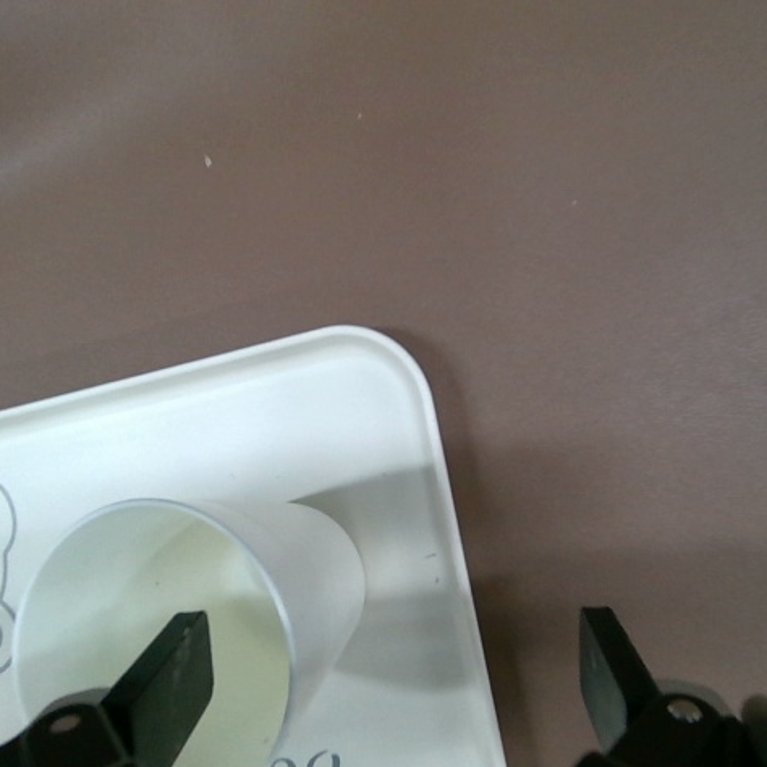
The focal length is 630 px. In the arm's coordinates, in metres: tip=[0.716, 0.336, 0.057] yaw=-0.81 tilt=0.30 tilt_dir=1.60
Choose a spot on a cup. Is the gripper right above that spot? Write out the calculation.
Cup: at (275, 573)
Spot straight below the gripper: (440, 574)
Error right in the image ≈ -0.024 m
Error up in the image ≈ 0.015 m
Image right, in the arm's axes = (cos(yaw), sin(yaw)) = (cos(-0.81), sin(-0.81)) = (0.689, -0.724)
Image up, in the arm's axes = (-sin(yaw), cos(yaw)) = (0.724, 0.689)
Move = error right · image right + error up · image up = -0.024 · (0.689, -0.724) + 0.015 · (0.724, 0.689) = (-0.006, 0.028) m
Target = tip + move = (0.716, 0.336) + (-0.006, 0.028) = (0.710, 0.364) m
Length of the move = √((-0.006)² + 0.028²) = 0.029 m
Lined up (within 0.02 m)? 0.029 ≥ 0.02, so no
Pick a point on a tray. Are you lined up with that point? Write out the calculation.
Tray: at (319, 419)
Spot straight below the gripper: (440, 574)
Error right in the image ≈ -0.044 m
Error up in the image ≈ 0.056 m
Image right, in the arm's axes = (cos(yaw), sin(yaw)) = (cos(-0.81), sin(-0.81)) = (0.689, -0.724)
Image up, in the arm's axes = (-sin(yaw), cos(yaw)) = (0.724, 0.689)
Move = error right · image right + error up · image up = -0.044 · (0.689, -0.724) + 0.056 · (0.724, 0.689) = (0.010, 0.070) m
Target = tip + move = (0.716, 0.336) + (0.010, 0.070) = (0.726, 0.406) m
Length of the move = √(0.010² + 0.070²) = 0.071 m
Lined up (within 0.02 m)? 0.071 ≥ 0.02, so no
